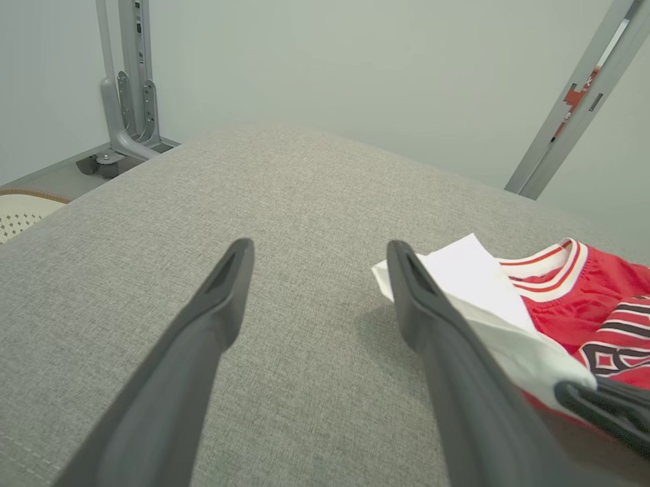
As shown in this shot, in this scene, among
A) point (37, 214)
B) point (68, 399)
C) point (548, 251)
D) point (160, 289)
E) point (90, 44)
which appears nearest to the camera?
point (68, 399)

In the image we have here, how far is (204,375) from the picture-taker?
0.233ft

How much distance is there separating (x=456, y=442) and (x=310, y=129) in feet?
1.621

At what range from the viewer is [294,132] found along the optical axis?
478mm

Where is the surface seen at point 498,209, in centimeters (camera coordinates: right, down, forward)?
(20.7, -4.1, 40.0)

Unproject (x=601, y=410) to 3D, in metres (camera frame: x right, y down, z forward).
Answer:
(0.108, 0.066, 0.131)

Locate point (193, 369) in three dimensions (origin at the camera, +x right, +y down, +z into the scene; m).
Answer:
(-0.027, 0.026, 0.067)

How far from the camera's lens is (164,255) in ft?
0.797

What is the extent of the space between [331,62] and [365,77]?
0.085 meters

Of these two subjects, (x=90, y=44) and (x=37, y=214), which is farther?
(x=90, y=44)

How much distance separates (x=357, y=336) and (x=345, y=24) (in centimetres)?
69.8

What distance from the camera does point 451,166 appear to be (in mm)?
776

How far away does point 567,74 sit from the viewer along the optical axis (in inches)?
24.31

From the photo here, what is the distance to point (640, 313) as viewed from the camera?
243 mm

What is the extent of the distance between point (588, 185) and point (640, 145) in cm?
11.1

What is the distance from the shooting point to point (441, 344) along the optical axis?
7.2 cm

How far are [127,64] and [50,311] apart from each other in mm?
917

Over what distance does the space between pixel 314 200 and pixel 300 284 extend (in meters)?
0.113

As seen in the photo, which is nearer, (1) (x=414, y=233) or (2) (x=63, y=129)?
(1) (x=414, y=233)

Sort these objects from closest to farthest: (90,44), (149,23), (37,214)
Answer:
(37,214) < (90,44) < (149,23)

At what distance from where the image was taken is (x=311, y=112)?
0.806 m

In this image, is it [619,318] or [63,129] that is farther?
[63,129]

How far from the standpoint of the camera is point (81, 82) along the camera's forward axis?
722 mm
